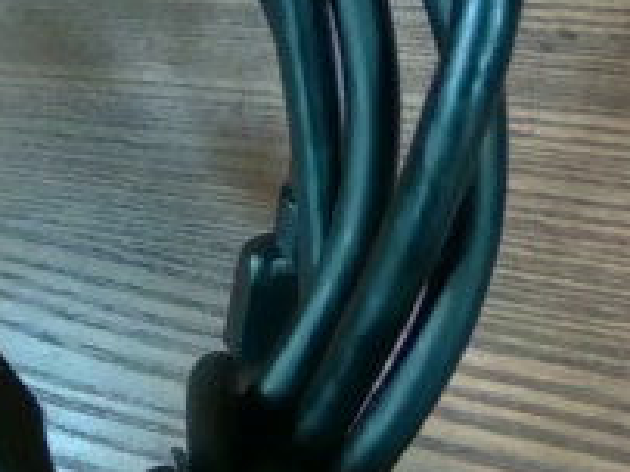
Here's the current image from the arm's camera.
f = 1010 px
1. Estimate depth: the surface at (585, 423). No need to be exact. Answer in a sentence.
The distance between the lens and the surface at (585, 423) is 8 inches.
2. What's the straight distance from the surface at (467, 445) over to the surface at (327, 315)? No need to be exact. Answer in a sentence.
The vector from the surface at (467, 445) to the surface at (327, 315) has a length of 4 inches.
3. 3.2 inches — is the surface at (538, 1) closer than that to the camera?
Nope.
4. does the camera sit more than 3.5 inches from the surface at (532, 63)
Yep.
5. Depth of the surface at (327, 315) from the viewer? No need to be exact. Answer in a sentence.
In camera coordinates, the surface at (327, 315) has a depth of 4 inches.
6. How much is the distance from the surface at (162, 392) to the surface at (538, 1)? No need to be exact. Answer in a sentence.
As the crow flies, the surface at (162, 392) to the surface at (538, 1) is 5 inches.
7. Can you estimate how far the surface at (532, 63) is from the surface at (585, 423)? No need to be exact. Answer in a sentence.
From the surface at (585, 423) to the surface at (532, 63) it is 3 inches.
